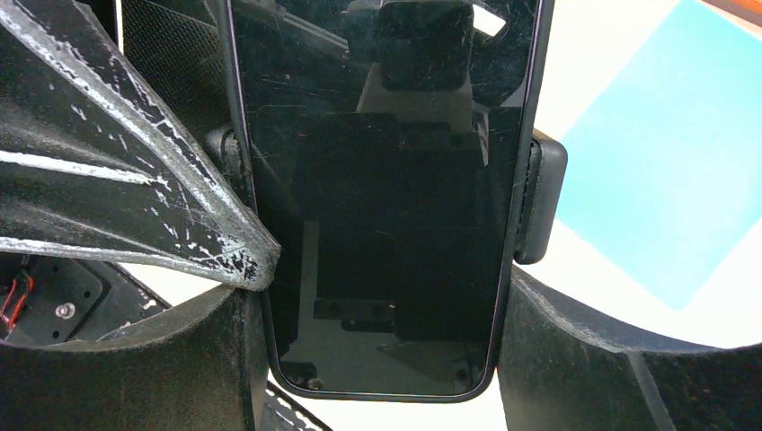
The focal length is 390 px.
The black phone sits 7.4 centimeters from the gripper's fingertips.
